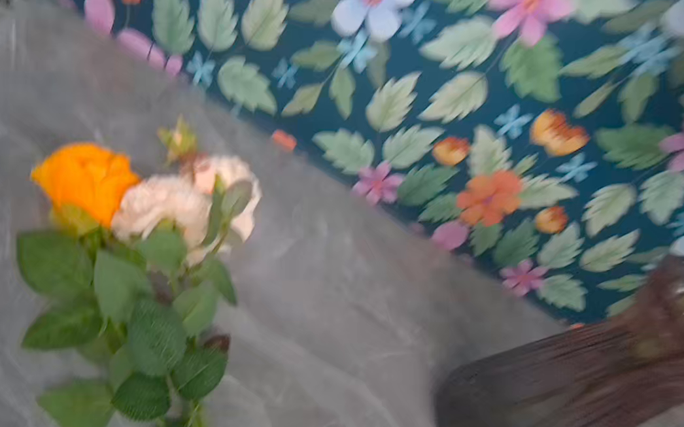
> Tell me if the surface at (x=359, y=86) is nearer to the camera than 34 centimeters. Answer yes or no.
no
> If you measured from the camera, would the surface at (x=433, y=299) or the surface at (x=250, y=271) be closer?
surface at (x=250, y=271)
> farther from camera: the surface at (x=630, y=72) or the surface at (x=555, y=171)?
surface at (x=555, y=171)
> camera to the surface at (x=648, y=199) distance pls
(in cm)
54.9
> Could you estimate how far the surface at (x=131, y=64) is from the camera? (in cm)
47.8
